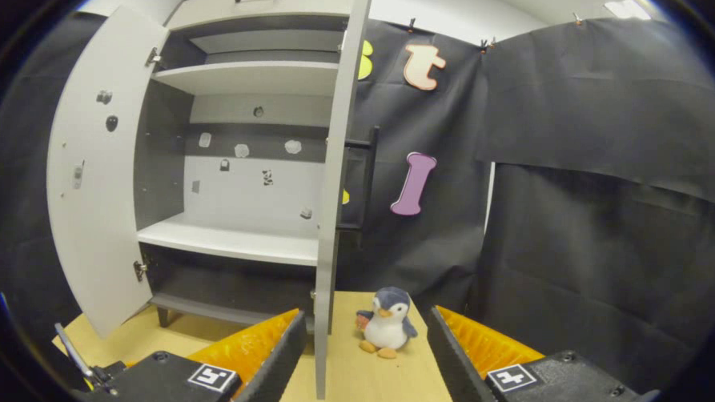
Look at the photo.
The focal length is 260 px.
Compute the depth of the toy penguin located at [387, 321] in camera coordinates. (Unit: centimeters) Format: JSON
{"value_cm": 62.9}
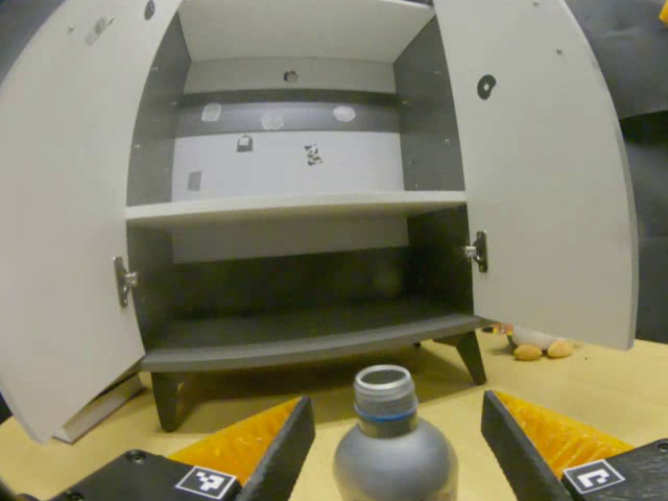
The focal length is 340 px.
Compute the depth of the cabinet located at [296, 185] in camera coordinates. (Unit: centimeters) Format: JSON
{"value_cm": 65.7}
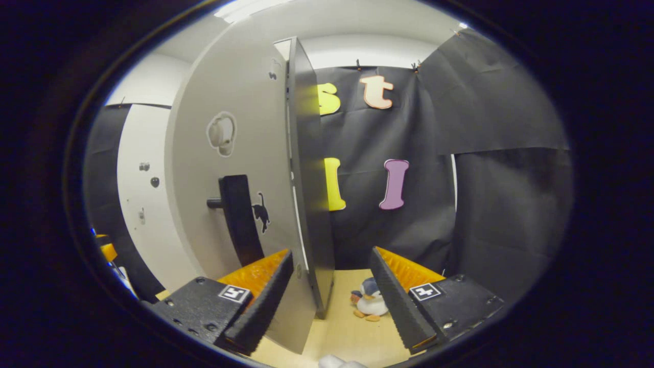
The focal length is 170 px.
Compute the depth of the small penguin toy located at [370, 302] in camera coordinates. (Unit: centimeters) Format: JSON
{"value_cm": 42.3}
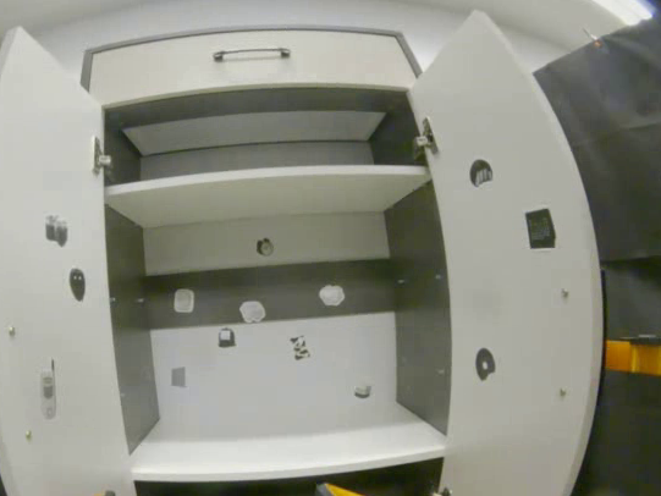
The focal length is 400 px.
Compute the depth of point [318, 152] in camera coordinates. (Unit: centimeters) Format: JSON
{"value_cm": 80.1}
